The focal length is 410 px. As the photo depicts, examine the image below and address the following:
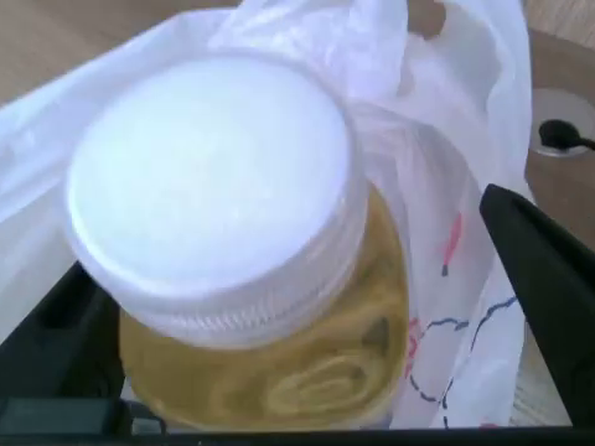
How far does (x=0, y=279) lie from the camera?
0.176m

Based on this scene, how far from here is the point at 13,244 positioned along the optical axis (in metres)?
0.172

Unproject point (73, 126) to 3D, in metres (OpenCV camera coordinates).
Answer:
(-0.097, -0.042, 0.171)

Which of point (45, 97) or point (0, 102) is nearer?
point (45, 97)

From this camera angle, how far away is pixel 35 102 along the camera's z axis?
0.167m

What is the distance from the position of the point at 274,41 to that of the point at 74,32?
0.928ft

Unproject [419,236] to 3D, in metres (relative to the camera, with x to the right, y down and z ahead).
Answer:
(0.058, 0.006, 0.194)

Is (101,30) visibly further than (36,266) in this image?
Yes

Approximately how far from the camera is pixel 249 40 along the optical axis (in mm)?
183

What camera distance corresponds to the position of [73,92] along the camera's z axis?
0.171 metres

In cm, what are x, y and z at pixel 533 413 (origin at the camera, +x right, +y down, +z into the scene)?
(10.5, 8.5, 18.2)

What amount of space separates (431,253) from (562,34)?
0.748ft

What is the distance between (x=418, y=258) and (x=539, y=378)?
0.079m

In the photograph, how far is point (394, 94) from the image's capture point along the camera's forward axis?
0.585 ft

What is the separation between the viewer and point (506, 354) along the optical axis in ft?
0.373

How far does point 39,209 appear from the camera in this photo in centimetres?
17.3

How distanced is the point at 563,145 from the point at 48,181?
0.952 ft

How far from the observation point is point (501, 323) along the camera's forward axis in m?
0.115

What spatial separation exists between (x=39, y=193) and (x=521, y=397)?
9.19 inches

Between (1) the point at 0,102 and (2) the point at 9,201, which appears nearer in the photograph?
(2) the point at 9,201
